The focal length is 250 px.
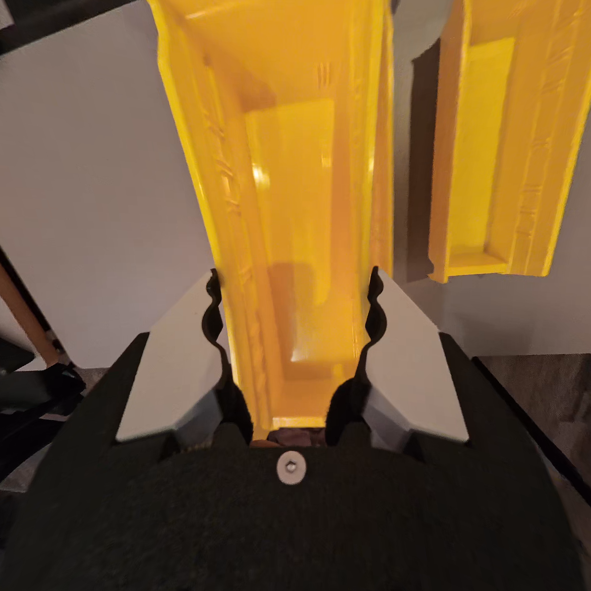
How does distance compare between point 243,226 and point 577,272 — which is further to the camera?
point 577,272

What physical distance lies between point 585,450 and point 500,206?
1.684m

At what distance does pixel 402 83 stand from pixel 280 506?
42.4 cm

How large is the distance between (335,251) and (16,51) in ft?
1.857

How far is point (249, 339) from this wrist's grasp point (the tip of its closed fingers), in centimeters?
6.8

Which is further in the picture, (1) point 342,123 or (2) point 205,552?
(1) point 342,123

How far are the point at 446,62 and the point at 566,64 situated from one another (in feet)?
0.334

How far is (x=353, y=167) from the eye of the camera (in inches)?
6.80

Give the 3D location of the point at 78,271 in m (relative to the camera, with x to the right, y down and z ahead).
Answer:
(-0.446, -0.049, 0.509)

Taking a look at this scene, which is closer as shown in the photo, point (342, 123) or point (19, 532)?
point (19, 532)

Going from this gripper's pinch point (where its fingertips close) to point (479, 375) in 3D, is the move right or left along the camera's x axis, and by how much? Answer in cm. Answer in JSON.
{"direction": "right", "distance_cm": 5.5}

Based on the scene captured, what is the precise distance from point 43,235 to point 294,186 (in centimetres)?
56.2

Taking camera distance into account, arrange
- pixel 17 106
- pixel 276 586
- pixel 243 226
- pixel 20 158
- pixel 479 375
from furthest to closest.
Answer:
pixel 20 158 → pixel 17 106 → pixel 243 226 → pixel 479 375 → pixel 276 586

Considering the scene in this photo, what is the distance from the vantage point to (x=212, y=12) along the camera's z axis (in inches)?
5.22

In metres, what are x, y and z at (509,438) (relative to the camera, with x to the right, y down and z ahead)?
(0.051, 0.034, 0.059)

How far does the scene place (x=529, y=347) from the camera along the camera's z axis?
41.5 cm

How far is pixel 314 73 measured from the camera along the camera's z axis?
0.572 ft

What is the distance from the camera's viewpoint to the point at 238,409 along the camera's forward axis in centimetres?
11.6

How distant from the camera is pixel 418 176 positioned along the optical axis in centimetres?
34.6

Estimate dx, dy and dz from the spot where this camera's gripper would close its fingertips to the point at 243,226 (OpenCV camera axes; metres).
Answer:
(-0.039, -0.037, 0.034)

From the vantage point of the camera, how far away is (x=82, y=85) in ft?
1.212

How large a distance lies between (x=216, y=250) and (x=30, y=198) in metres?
0.565

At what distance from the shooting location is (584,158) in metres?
0.309

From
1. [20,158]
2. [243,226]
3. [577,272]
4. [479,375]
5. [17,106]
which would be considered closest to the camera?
[479,375]

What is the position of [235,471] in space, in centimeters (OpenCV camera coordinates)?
(-1.2, 3.5, 4.9)

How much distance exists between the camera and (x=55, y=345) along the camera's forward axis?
628 mm

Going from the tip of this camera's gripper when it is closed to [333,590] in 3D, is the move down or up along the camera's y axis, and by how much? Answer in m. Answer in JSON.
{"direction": "down", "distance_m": 0.058}
